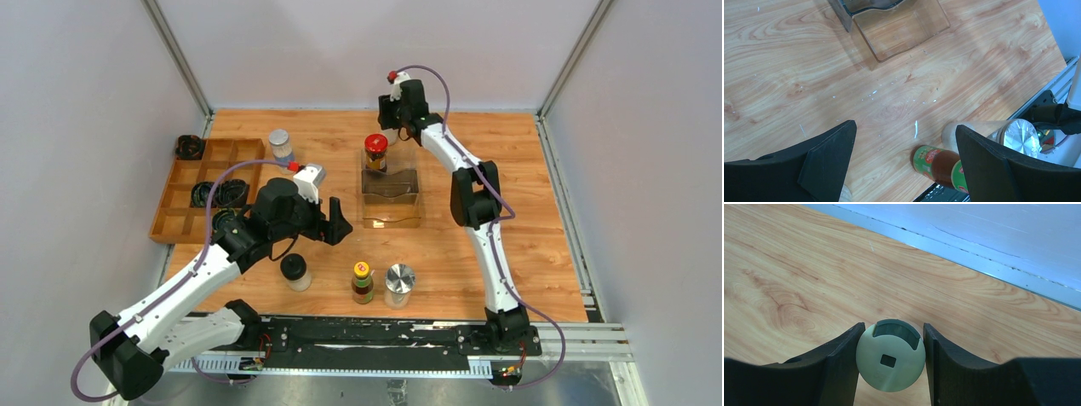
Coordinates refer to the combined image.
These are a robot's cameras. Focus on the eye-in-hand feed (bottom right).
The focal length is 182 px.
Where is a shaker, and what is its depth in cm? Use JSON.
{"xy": [891, 360], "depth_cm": 11.1}
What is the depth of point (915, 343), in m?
0.115
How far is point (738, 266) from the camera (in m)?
0.272
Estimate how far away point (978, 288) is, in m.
0.228
